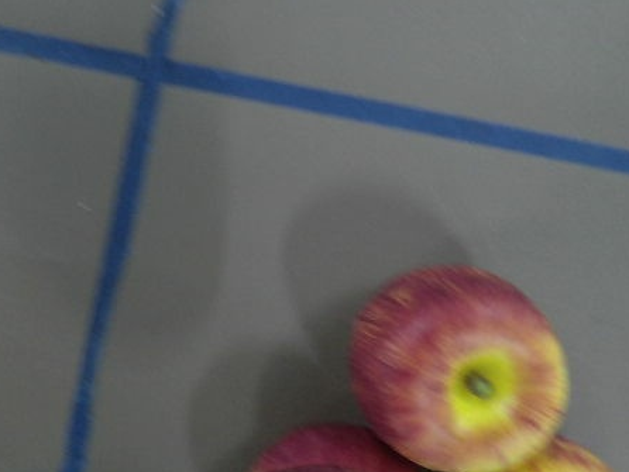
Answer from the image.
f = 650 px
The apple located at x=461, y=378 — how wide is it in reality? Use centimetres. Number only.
6.7

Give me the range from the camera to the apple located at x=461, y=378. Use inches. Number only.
8.3

